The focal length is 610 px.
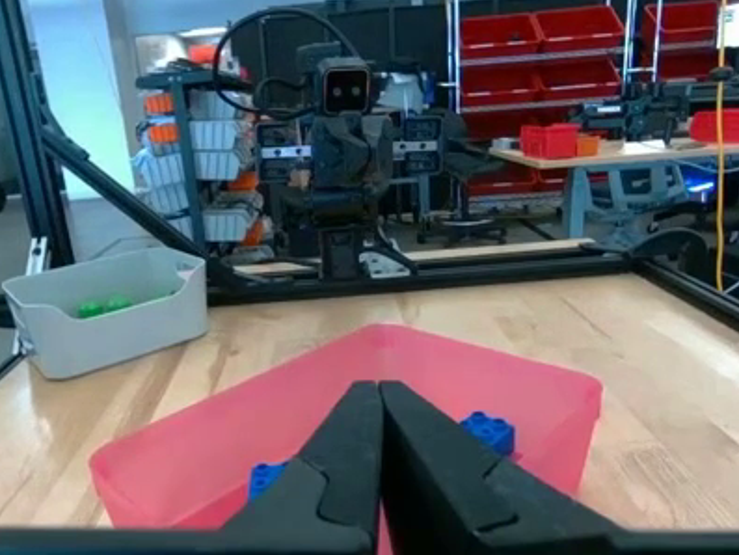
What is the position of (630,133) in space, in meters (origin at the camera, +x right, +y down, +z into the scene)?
(1.091, -0.606, 2.662)

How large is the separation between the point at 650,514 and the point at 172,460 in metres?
0.279

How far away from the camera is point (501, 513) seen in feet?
0.200

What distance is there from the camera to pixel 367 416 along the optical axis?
8.7cm

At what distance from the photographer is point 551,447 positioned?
1.041 ft

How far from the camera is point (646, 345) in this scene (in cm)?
56.9

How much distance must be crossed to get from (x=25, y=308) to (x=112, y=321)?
0.261 ft

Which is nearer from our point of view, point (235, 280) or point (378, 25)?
point (235, 280)

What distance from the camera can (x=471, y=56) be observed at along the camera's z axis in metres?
4.249

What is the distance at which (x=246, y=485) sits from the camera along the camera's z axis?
1.267 feet

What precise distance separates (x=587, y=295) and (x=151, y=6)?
14.651 ft

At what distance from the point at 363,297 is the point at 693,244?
0.407m

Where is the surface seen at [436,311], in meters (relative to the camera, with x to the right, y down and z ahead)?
(0.073, 0.039, 0.685)

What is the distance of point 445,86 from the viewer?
170.51 inches

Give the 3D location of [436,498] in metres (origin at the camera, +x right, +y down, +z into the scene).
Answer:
(0.008, 0.025, 0.069)

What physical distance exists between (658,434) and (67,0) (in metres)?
4.825

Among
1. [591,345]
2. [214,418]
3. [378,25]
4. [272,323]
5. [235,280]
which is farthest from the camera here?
[378,25]

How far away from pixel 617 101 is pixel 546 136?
463 mm

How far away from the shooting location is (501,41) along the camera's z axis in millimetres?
4253

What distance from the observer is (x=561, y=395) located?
38.5cm

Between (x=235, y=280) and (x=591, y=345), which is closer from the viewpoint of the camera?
(x=591, y=345)

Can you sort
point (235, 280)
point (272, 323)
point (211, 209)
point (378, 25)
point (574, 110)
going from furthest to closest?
point (378, 25)
point (211, 209)
point (574, 110)
point (235, 280)
point (272, 323)

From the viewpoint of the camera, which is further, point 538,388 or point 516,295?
point 516,295
